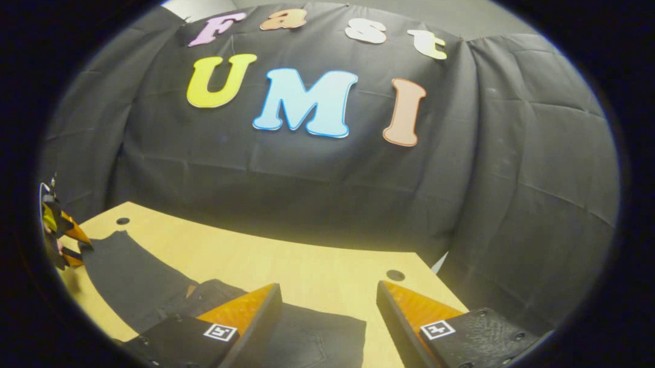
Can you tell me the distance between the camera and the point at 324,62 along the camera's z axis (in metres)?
0.657

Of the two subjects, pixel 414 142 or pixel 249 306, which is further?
pixel 414 142

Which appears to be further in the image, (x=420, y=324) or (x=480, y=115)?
(x=480, y=115)

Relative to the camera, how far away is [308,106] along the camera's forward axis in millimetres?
677

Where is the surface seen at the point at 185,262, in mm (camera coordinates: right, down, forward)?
(-338, 196, 350)

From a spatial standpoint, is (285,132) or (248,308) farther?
(285,132)

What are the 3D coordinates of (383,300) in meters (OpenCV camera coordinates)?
(0.040, 0.088, 0.111)

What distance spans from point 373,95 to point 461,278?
0.843m

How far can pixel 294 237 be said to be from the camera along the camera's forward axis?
28.57 inches

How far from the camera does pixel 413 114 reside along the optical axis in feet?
2.187

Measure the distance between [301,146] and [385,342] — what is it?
66.8 centimetres

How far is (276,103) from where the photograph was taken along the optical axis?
679mm

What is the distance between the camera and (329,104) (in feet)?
2.212

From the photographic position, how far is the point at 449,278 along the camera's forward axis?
2.031 feet

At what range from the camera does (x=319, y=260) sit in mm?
482

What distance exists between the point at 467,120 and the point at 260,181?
2.866ft

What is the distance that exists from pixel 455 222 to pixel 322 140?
0.641m
